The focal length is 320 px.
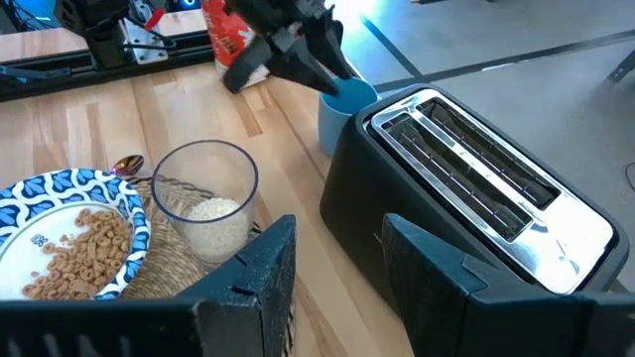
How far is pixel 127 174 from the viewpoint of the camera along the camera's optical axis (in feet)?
1.360

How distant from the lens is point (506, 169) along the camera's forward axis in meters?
0.267

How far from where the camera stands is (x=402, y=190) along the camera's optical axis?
25.8 centimetres

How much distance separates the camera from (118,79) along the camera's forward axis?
545 mm

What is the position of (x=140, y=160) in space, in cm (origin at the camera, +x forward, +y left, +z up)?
(42.9, 23.5, 2.3)

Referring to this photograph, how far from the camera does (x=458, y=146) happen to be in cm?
27.6

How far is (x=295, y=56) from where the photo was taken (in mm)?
313

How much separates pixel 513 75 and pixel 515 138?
2.073 feet

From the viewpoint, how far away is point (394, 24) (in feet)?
8.031

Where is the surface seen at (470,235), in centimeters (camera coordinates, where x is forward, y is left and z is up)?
(23.2, -11.1, -4.2)

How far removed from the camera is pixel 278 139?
50.4 cm

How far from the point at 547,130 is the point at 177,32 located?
2.080m

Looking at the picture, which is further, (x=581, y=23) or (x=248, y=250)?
(x=581, y=23)

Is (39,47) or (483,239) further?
(39,47)

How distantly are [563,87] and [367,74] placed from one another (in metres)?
1.355

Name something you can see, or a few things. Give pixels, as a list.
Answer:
- clear glass [203, 198]

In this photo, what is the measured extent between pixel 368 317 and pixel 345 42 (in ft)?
7.147

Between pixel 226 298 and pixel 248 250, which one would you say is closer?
pixel 226 298
